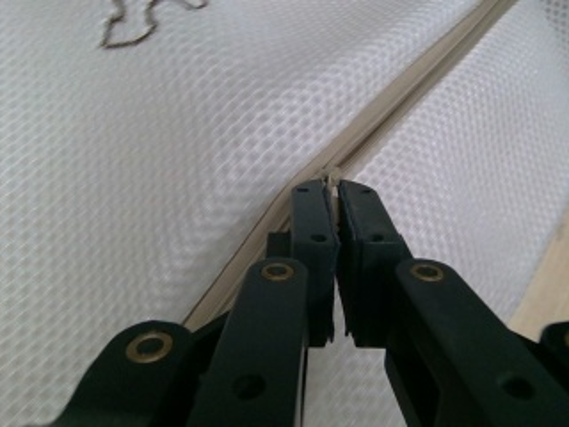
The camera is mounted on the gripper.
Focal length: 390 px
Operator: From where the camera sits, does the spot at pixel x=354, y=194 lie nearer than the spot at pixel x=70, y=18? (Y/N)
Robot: Y
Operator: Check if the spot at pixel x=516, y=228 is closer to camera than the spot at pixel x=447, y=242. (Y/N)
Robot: N
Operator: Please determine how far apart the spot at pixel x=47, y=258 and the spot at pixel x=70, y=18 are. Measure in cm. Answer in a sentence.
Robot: Measured point to point, the spot at pixel x=47, y=258 and the spot at pixel x=70, y=18 are 9.5 centimetres apart.
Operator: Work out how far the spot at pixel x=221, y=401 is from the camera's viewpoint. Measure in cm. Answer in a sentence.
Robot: The image puts the spot at pixel x=221, y=401 at a depth of 4.9 centimetres.
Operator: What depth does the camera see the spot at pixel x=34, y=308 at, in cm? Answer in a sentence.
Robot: From the viewpoint of this photo, the spot at pixel x=34, y=308 is 10.3 centimetres away.
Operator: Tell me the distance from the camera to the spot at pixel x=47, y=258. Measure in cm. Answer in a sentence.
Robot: The depth at the spot at pixel x=47, y=258 is 10.7 centimetres.
